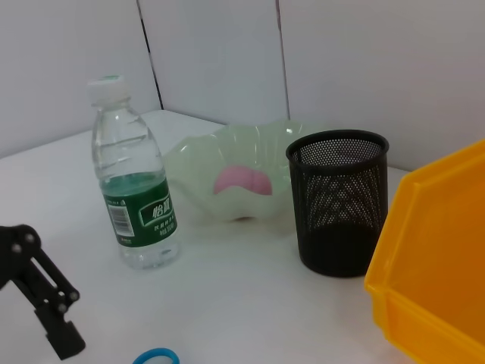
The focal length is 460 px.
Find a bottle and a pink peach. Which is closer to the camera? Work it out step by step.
Bottle: at (136, 196), depth ≈ 40.6 cm
Pink peach: at (242, 182), depth ≈ 48.2 cm
Comparison: 40.6 < 48.2
Closer: bottle
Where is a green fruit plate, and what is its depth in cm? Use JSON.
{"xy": [198, 159], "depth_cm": 58.8}
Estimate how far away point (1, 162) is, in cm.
79.7
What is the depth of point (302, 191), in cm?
37.1
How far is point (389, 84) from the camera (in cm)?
53.6
